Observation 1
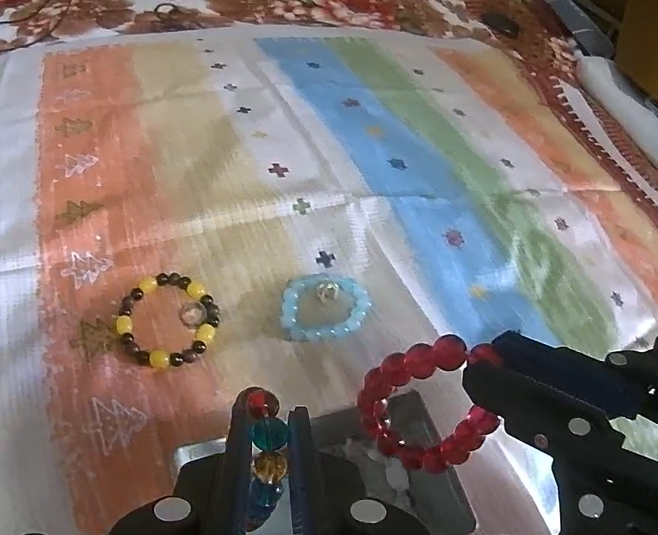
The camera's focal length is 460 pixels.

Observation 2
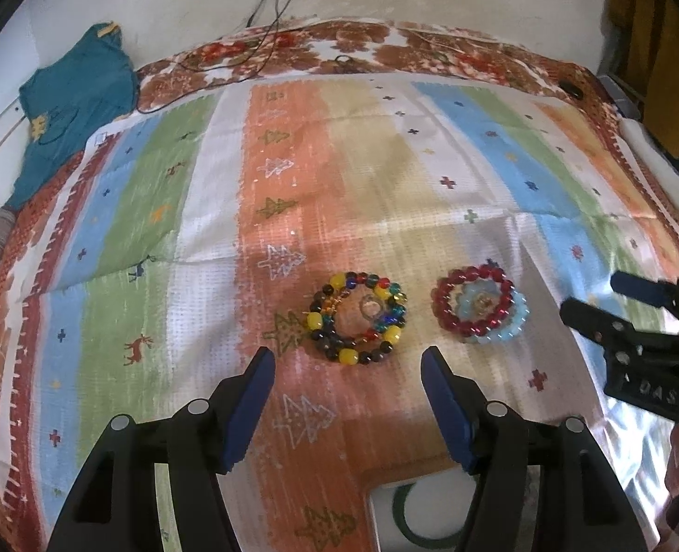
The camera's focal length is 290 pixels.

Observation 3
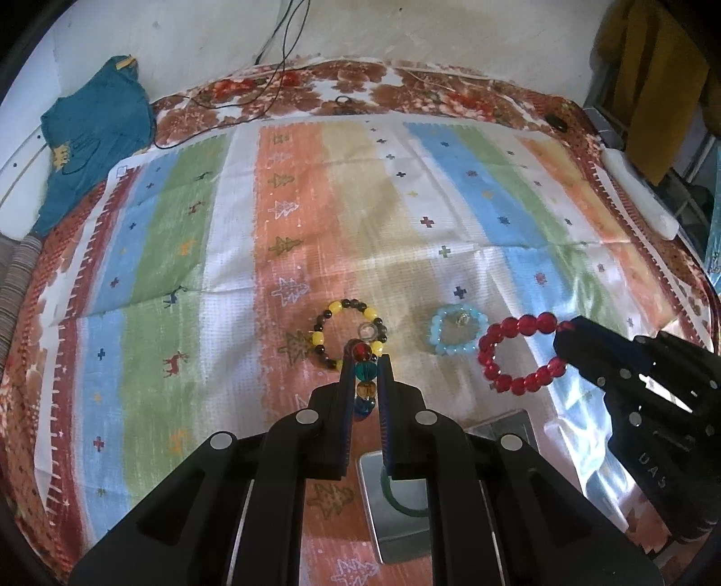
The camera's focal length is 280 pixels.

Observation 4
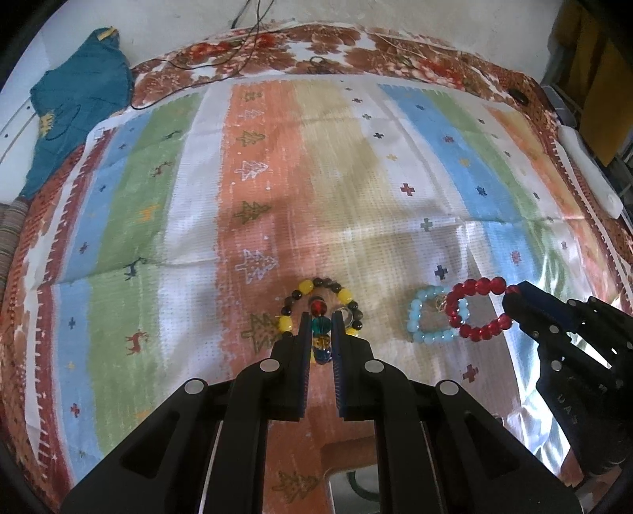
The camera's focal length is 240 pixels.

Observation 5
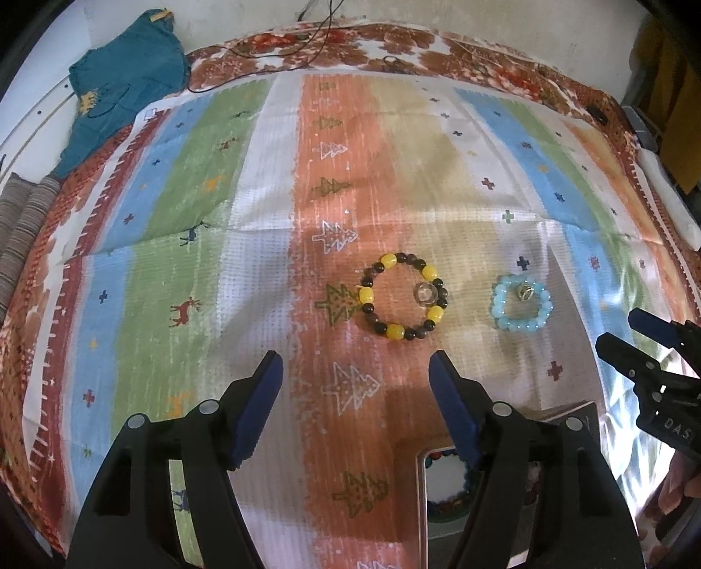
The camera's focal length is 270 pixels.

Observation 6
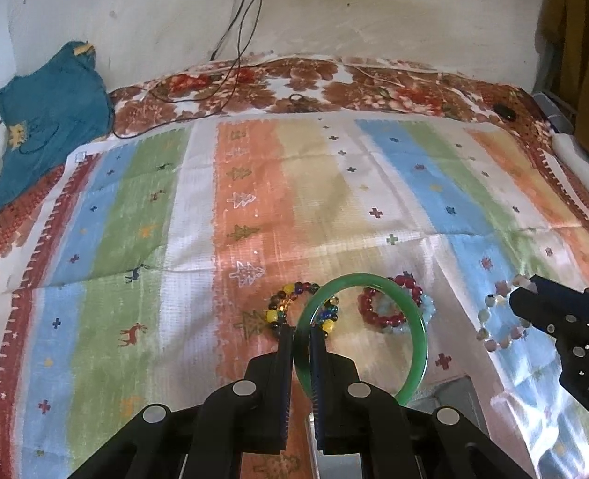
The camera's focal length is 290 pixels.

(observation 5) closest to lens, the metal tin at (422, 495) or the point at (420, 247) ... The metal tin at (422, 495)
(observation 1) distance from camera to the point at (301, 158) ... 18 in
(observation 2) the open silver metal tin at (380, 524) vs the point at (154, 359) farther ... The point at (154, 359)
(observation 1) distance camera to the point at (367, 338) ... 13 in
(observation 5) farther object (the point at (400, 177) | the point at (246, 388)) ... The point at (400, 177)
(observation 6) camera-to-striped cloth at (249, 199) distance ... 17 in
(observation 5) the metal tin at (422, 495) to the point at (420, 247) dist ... 8 in
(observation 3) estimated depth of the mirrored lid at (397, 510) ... 8 in
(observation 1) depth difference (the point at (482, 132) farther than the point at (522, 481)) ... 14 in
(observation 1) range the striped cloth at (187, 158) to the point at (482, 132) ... 17 in
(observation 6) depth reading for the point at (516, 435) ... 7 in
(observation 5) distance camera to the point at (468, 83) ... 18 in
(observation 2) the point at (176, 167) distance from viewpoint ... 13 in
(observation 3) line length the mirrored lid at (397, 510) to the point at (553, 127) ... 43 in
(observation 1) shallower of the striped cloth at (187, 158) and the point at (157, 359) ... The point at (157, 359)
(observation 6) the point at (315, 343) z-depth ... 4 in
